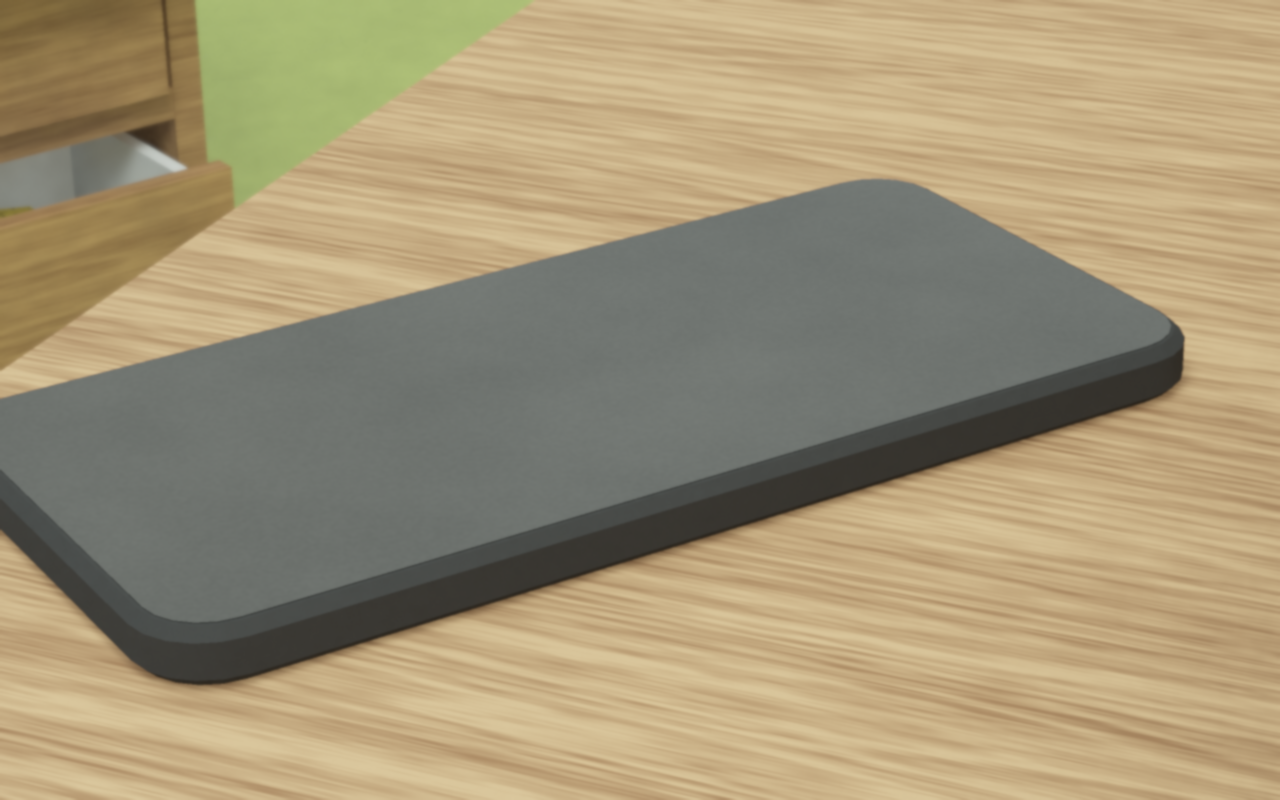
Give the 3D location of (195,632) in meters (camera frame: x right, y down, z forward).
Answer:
(-0.052, 0.027, 0.405)

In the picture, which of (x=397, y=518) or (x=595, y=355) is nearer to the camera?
(x=397, y=518)

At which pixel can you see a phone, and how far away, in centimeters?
(552,422), 45.3 centimeters

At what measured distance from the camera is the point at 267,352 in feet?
1.56

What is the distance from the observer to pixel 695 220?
1.685 ft

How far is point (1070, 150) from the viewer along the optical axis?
55.9cm

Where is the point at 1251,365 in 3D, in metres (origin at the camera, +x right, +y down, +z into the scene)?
(0.085, -0.005, 0.484)

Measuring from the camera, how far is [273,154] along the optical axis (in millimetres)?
2356

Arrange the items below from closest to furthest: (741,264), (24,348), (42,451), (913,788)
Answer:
(913,788) → (42,451) → (741,264) → (24,348)

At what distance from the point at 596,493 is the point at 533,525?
0.037ft

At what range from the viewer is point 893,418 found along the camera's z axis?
0.45 metres

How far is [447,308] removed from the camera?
1.596 ft

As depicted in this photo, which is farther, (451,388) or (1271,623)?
(451,388)

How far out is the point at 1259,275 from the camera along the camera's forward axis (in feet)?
1.68

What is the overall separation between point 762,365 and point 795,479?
29 millimetres

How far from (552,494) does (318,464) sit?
3.1 cm

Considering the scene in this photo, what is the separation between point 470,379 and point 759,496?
4.7cm

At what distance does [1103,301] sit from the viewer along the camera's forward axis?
0.48 meters
